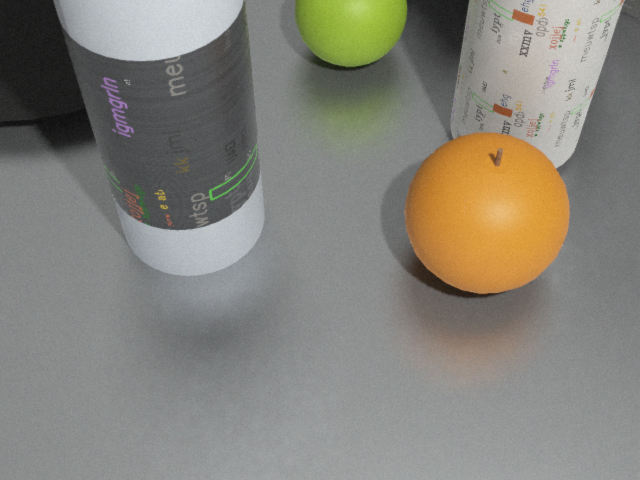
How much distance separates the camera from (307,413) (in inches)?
17.02

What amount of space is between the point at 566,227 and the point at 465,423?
10.4cm

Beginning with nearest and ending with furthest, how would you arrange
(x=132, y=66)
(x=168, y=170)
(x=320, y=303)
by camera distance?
(x=132, y=66) → (x=168, y=170) → (x=320, y=303)

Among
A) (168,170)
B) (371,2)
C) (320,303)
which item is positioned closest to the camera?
(168,170)

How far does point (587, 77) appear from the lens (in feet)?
1.494

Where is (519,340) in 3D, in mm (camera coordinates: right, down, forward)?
(98, 49, 454)

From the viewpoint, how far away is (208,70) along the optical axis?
1.217ft

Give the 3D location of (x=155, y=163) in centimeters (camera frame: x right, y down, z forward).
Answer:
(-7.2, -3.3, 40.5)

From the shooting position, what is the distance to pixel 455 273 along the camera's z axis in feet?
1.425

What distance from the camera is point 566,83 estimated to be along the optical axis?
17.75 inches

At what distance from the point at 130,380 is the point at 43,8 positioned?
27.6 cm

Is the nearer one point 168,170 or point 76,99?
point 168,170

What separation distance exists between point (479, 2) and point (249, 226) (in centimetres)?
15.7

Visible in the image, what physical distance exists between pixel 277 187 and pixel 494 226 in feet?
0.463

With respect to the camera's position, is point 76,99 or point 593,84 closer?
point 593,84

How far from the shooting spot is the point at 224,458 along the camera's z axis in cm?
42.0

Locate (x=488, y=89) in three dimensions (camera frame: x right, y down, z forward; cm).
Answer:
(8.5, -7.6, 46.6)

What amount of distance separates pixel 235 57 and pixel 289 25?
21.5 cm

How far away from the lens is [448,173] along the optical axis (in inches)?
16.85

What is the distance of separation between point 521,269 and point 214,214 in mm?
146

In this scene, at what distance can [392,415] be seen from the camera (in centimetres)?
43.1

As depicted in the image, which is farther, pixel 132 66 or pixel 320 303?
pixel 320 303

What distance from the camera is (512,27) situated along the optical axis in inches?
16.87
